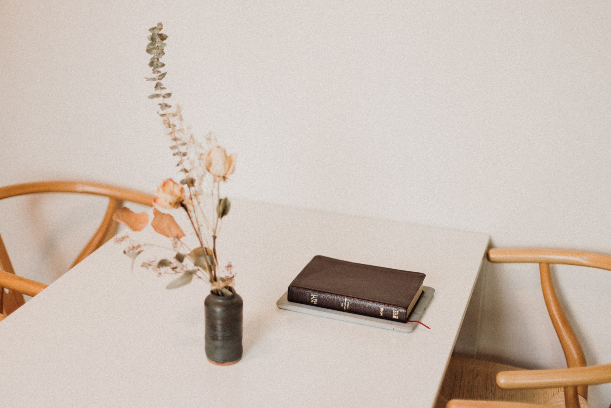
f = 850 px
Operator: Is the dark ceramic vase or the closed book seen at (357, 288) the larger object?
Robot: the closed book
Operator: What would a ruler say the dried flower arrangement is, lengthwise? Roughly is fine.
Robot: roughly 0.4 m
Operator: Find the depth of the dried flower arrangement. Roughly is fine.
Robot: roughly 1.3 m
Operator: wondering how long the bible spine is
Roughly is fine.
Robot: roughly 0.2 m
